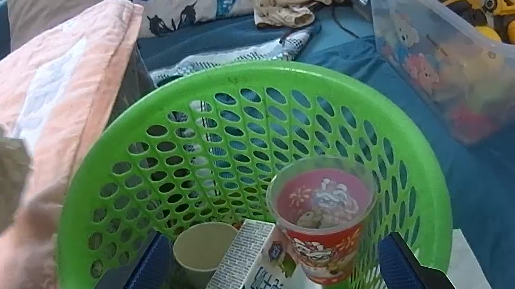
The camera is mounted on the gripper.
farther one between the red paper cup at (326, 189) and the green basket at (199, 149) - the green basket
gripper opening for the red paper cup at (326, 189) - 8.2 centimeters
